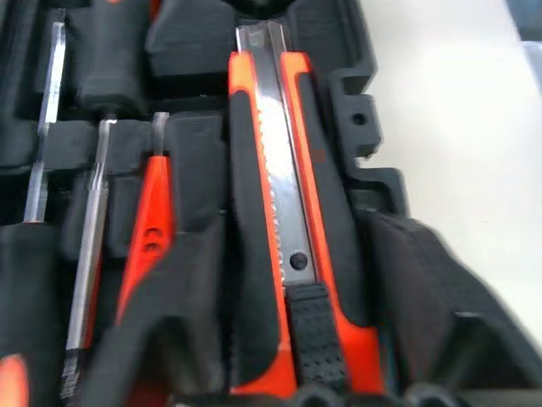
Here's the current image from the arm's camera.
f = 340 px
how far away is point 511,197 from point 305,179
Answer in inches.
It's about 3.5 in.
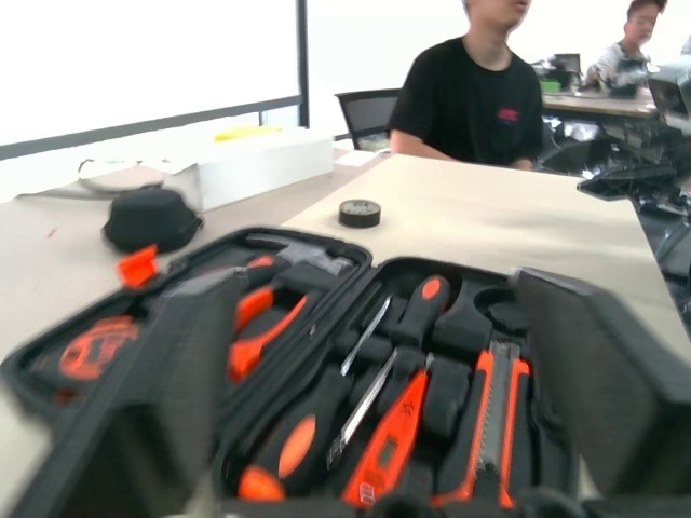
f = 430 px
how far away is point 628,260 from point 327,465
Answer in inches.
It's about 15.1 in.
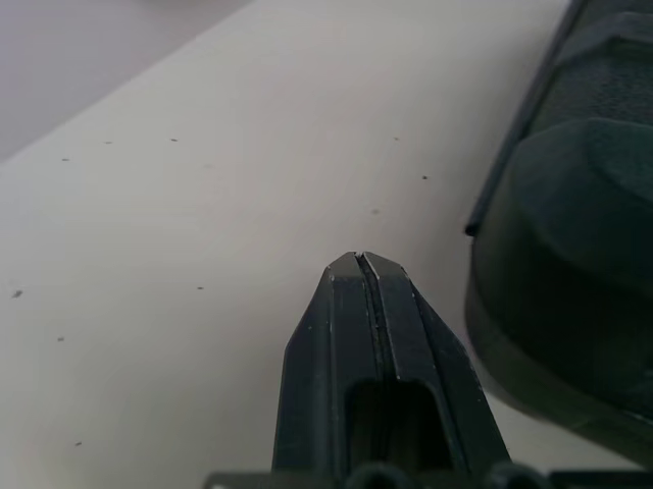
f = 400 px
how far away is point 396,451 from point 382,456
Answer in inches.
It's about 0.1 in.
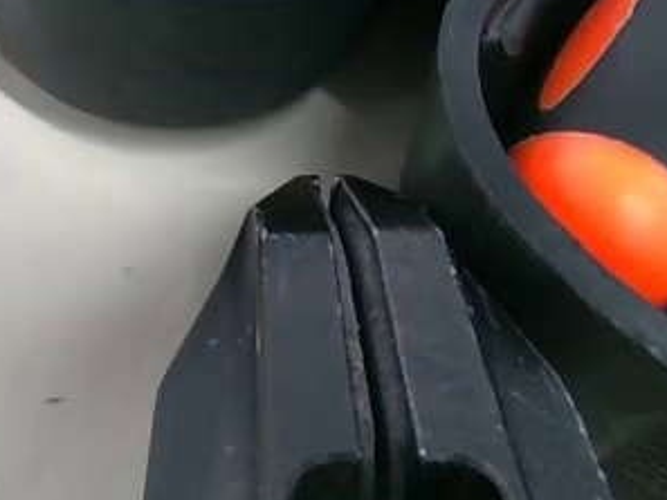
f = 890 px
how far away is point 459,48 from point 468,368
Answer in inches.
It's about 1.3 in.
